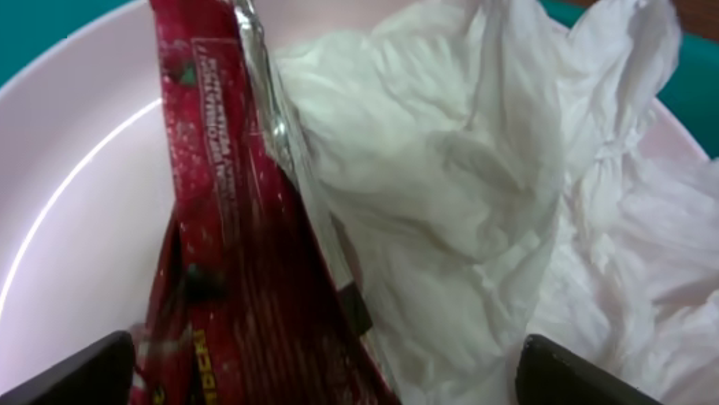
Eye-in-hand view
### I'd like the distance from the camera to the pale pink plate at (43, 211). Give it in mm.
97 millimetres

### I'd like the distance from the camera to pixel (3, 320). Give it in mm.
94 millimetres

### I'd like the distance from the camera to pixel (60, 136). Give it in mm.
97 millimetres

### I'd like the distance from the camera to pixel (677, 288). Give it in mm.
104 millimetres

